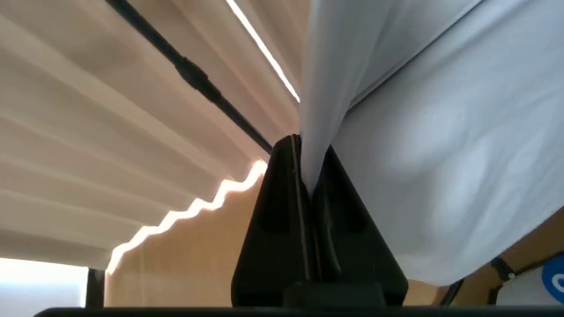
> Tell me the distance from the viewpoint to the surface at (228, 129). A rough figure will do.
1.05 m.
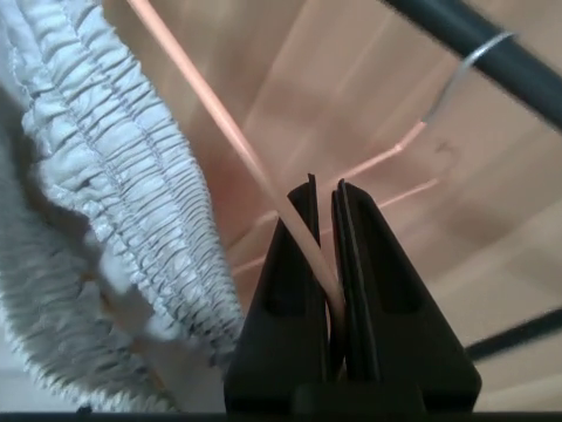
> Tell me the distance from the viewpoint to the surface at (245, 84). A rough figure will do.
0.58 m.
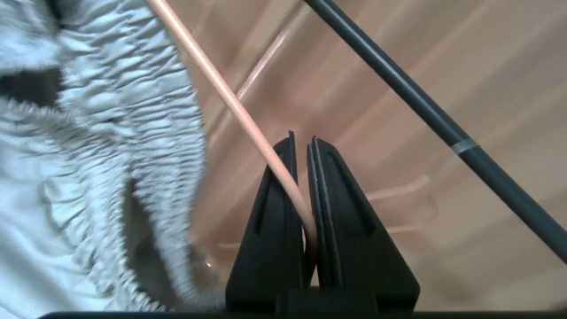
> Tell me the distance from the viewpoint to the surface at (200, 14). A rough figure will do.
0.69 m.
